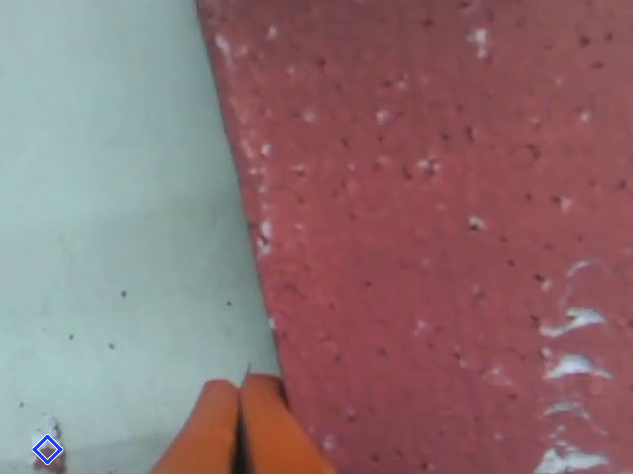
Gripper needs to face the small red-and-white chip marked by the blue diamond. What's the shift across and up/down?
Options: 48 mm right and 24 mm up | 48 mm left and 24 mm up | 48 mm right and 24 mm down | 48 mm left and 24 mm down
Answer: 48 mm left and 24 mm down
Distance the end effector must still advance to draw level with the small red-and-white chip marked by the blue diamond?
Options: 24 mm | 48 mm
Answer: 24 mm
